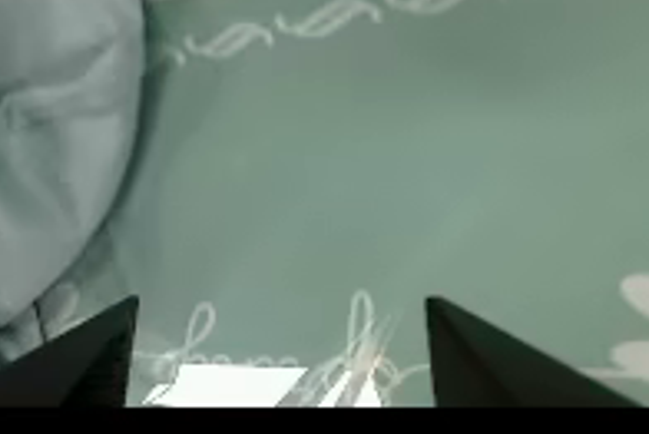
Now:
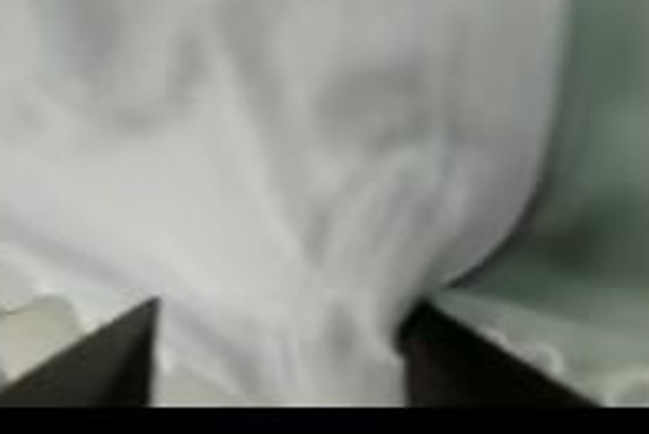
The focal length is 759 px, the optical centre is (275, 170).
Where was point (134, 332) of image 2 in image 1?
on the gripper
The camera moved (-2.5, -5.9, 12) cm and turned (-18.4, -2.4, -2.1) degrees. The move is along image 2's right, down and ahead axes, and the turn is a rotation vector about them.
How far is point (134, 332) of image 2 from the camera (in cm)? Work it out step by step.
In image 1: it moves with the camera, so can't triangulate
Depth: about 16.8 cm
